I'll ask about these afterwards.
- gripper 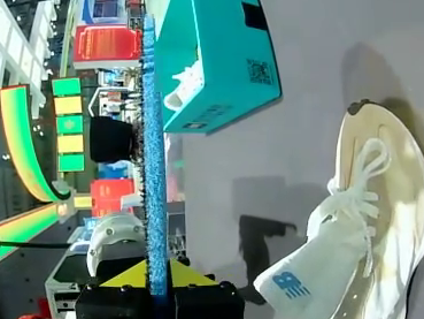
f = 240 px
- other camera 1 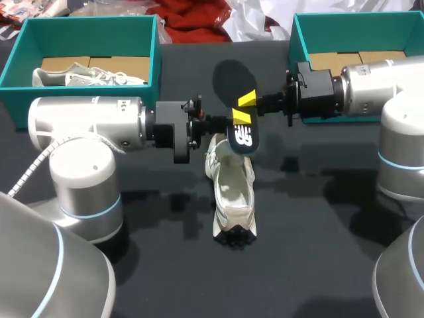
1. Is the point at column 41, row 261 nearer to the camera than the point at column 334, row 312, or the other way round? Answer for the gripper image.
The point at column 334, row 312.
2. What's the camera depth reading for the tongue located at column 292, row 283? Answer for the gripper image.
14.2 centimetres.
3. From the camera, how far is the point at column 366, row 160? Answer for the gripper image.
17.0 centimetres.
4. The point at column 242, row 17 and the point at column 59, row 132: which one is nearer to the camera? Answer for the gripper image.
The point at column 242, row 17.
